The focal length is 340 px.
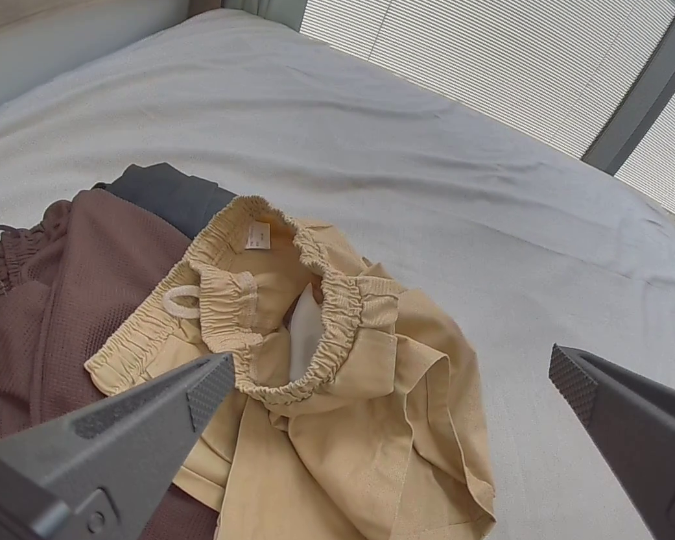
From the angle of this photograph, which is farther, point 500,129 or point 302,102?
point 500,129

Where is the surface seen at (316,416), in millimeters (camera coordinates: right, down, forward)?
(-17, 110, 253)

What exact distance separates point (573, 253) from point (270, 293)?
0.596 m

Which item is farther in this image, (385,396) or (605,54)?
(605,54)

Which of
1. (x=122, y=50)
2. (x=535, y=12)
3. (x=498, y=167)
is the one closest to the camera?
(x=122, y=50)

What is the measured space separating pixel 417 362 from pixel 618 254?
70.7 cm

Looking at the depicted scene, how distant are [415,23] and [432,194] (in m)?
0.812

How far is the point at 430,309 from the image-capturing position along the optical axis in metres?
0.296

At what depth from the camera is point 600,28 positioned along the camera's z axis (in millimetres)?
785

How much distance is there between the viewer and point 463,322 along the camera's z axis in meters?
0.390

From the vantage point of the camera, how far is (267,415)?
0.250 meters

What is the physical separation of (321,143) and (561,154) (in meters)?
0.971

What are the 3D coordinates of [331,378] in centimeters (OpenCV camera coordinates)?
(-0.4, 6.8, 21.3)

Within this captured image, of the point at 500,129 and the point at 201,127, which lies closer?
the point at 201,127

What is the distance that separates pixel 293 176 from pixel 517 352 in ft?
1.227

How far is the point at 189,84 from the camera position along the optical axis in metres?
0.519

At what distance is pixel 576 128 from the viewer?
110.6cm

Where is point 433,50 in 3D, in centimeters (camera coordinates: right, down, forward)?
(33.0, -76.5, 98.7)

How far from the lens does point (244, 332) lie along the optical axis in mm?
246

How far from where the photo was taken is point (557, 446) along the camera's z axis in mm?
316

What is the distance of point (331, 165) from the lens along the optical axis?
0.497 metres

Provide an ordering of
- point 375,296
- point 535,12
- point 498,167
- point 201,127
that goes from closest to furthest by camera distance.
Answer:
point 375,296
point 201,127
point 498,167
point 535,12

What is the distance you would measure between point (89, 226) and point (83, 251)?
0.026 m
